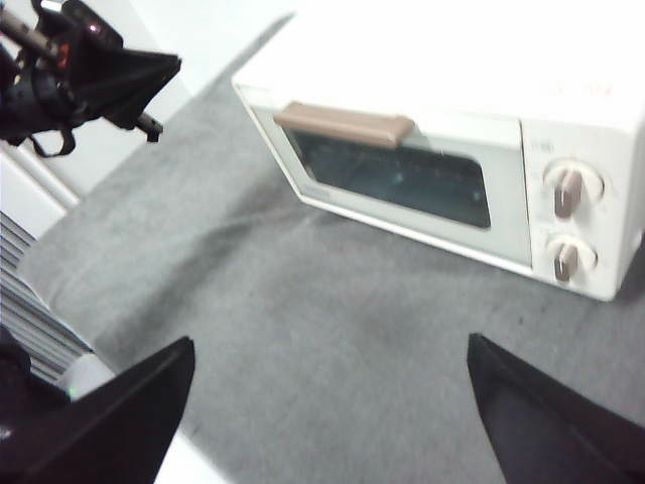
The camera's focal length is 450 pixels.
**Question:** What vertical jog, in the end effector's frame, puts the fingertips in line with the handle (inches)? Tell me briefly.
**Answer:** Moving 1.0 in up aligns it.

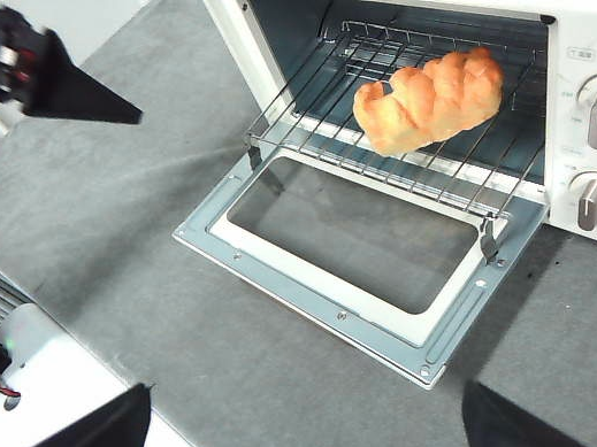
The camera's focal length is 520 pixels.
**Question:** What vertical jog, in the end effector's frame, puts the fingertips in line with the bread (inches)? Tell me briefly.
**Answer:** Moving 2.2 in up aligns it.

